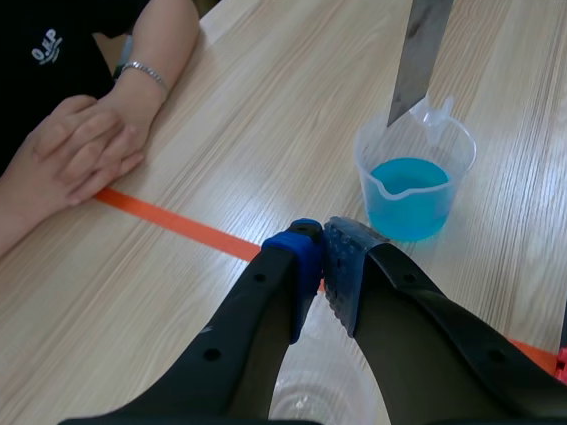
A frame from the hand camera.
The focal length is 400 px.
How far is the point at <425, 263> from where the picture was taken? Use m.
0.339 meters, roughly.

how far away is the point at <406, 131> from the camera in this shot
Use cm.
The point at <406, 131> sits about 34.9 centimeters away.

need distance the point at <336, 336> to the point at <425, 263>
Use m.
I'd say 0.101 meters.

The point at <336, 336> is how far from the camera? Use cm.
The point at <336, 336> sits about 31.4 centimeters away.

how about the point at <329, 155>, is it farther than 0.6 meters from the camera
no

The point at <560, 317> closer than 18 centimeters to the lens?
no

